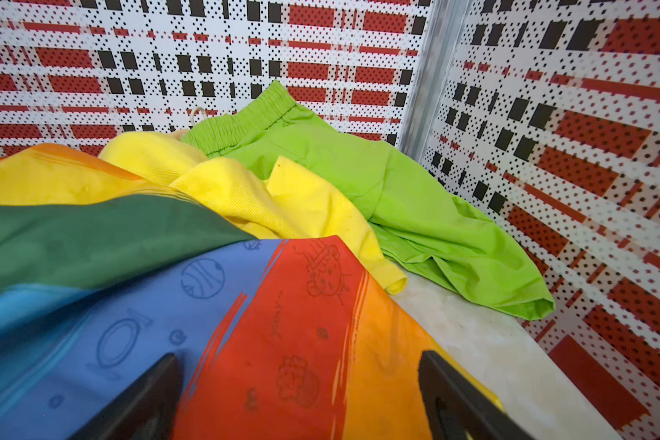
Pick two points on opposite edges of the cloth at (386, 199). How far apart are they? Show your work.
Actual size ≈ 43.4 cm
Opposite edges: (235, 114), (549, 292)
Size in pixels = sqrt((549 - 235)^2 + (292 - 114)^2) = 361 px
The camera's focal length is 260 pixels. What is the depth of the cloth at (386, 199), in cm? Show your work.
Depth = focal length * actual size / size in pixels = 260 * 43.4 / 361 = 31.3 cm
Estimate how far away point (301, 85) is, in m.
0.436
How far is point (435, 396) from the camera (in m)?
0.083
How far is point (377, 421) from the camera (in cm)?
10.6
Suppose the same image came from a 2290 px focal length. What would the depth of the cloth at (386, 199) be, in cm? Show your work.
Depth = focal length * actual size / size in pixels = 2290 * 43.4 / 361 = 275.3 cm
